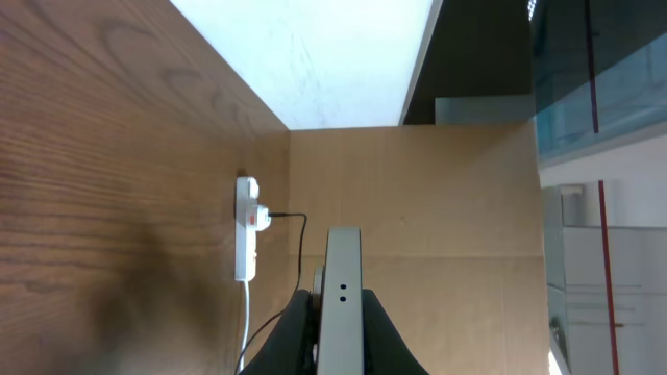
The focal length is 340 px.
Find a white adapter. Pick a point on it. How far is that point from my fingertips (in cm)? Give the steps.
Where the fingertips would meet: at (332, 307), depth ≈ 9.5 cm
White adapter: at (253, 219), depth ≈ 66.1 cm
Forward = object depth − fingertip depth = 66.1 − 9.5 = 56.6 cm
Right of the fingertips ≈ -15.9 cm
Down from the fingertips ≈ 2.7 cm
Total distance = √(forward² + right² + down²) = √(56.6² + (-15.9)² + 2.7²) = 58.9 cm
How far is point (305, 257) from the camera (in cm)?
110.7
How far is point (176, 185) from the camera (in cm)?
47.3
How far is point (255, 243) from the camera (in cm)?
72.4
